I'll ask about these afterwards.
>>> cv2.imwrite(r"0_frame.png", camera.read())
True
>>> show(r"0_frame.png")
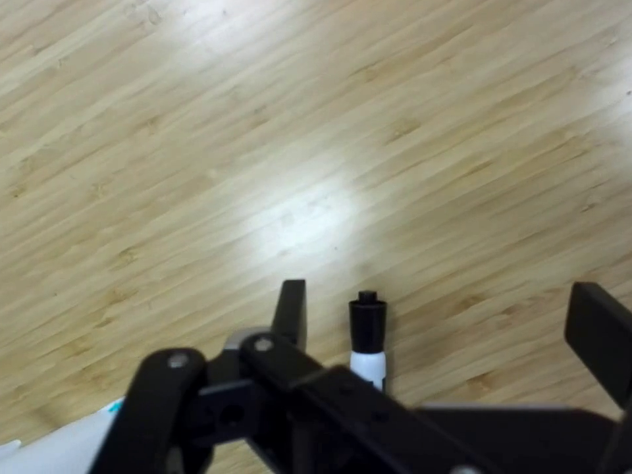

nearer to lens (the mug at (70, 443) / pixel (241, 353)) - Pixel (241, 353)
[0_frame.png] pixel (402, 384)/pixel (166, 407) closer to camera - Pixel (166, 407)
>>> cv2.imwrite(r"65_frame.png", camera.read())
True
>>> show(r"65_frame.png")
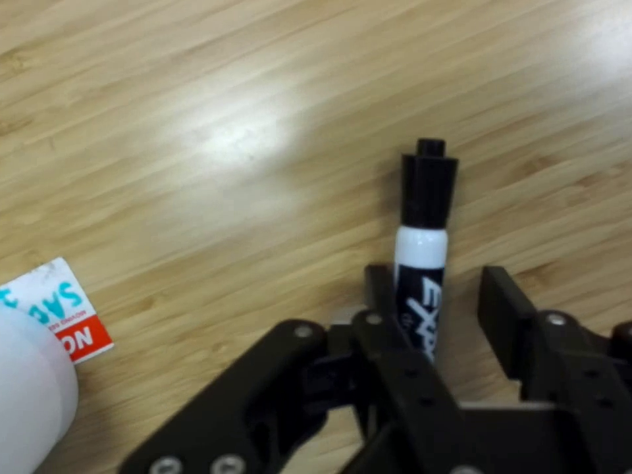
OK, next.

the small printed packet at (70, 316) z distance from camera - 18 cm
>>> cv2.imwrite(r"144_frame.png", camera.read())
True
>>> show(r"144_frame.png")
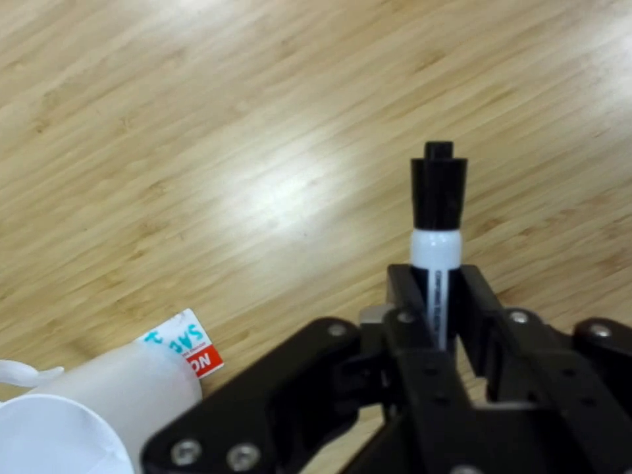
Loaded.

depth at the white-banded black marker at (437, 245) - 15 cm
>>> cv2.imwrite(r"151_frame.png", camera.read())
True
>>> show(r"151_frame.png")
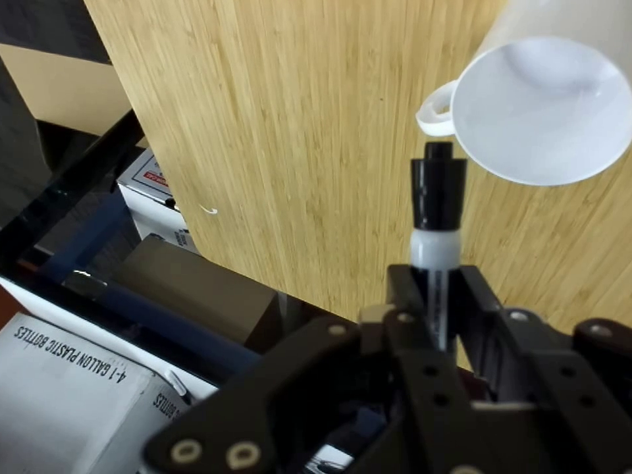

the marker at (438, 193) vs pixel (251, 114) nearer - The marker at (438, 193)
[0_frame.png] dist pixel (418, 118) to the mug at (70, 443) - 22 cm
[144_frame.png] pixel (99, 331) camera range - 28 cm
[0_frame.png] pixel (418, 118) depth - 23 cm
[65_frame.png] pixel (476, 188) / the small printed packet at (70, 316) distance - 15 cm
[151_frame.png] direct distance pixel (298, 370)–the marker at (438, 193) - 8 cm
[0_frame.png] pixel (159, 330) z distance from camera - 26 cm
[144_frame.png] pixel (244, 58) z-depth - 25 cm
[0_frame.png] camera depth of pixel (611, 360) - 13 cm
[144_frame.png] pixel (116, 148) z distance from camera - 26 cm
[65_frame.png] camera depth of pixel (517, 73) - 15 cm
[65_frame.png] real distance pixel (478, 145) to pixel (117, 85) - 12 cm
